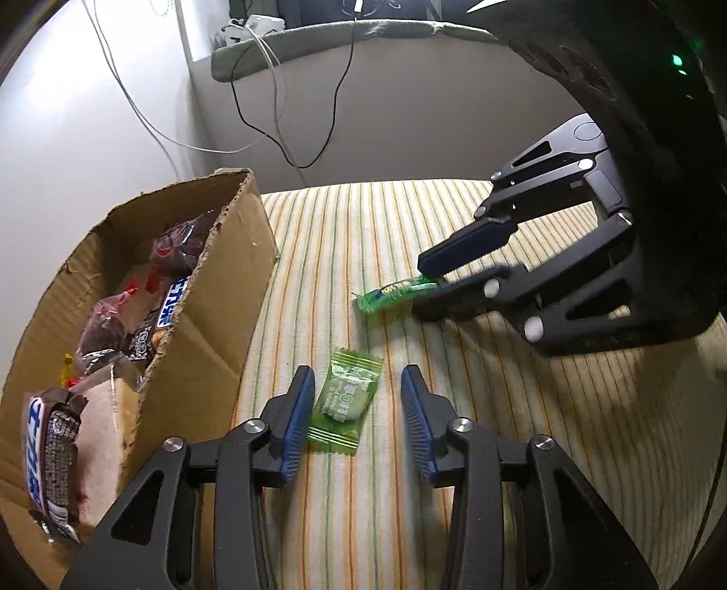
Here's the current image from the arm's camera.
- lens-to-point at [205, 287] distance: 9.3 centimetres
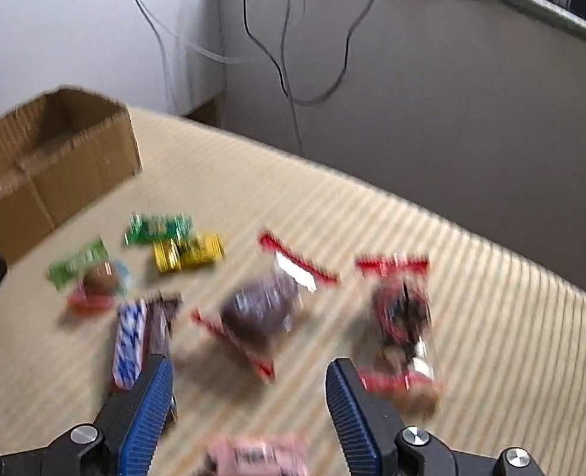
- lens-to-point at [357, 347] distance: 20.4 centimetres
